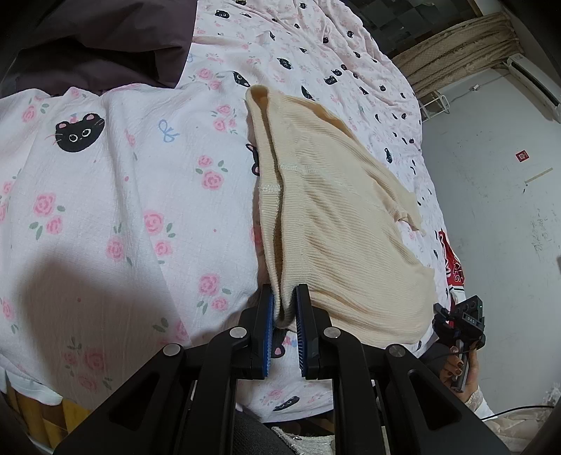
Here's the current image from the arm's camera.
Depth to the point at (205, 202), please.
Roughly 11.0cm

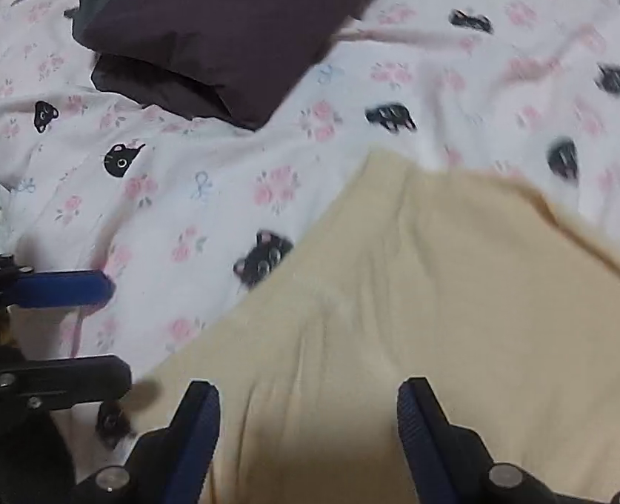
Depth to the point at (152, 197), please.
Roughly 26.3cm

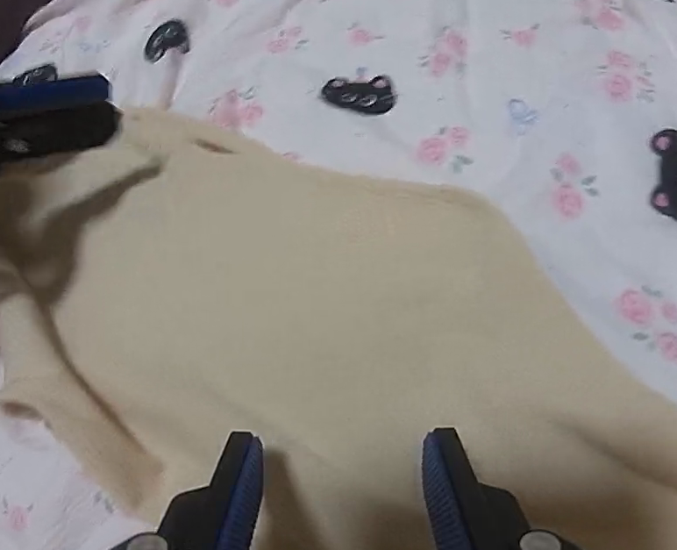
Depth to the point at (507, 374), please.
Roughly 13.8cm

